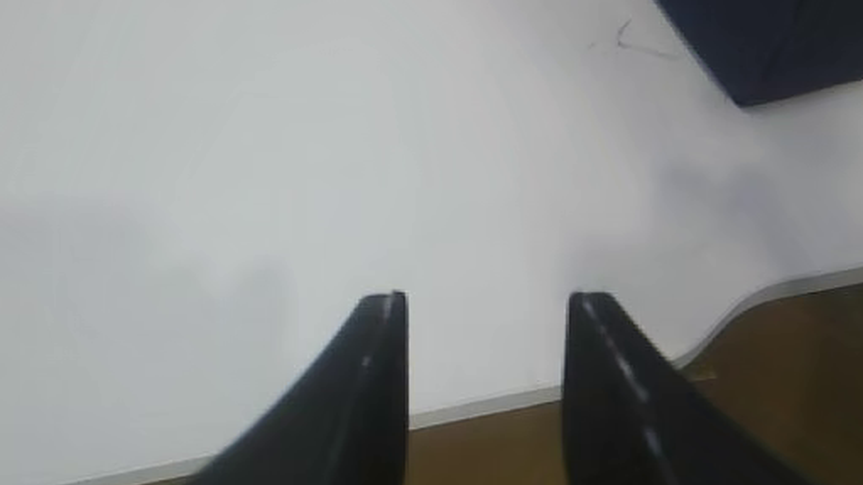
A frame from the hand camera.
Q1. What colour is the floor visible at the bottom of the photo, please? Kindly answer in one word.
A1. Brown

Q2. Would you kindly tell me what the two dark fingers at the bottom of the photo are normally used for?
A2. They are normally used for gripping and picking up objects.

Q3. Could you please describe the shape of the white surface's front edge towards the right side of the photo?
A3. It bends in a smooth curve, stepping inward towards the right.

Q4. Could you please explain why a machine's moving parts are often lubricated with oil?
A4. Oil reduces friction and wear between the moving parts.

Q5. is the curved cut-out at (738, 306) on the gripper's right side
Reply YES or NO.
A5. YES

